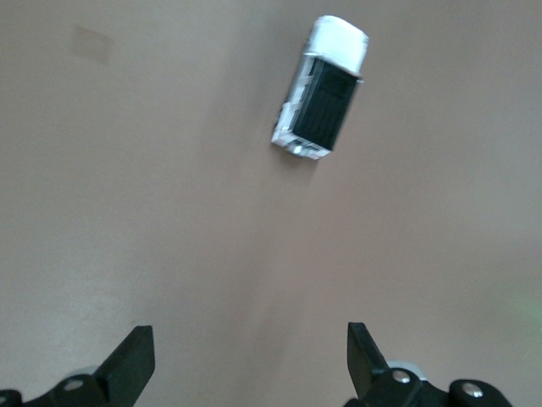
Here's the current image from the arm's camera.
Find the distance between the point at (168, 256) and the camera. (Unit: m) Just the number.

0.314

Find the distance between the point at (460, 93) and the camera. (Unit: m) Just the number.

0.367

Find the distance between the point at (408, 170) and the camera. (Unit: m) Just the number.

0.365

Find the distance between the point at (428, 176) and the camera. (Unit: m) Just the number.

0.372

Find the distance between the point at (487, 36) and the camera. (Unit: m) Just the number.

0.364

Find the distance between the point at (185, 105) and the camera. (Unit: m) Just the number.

0.297

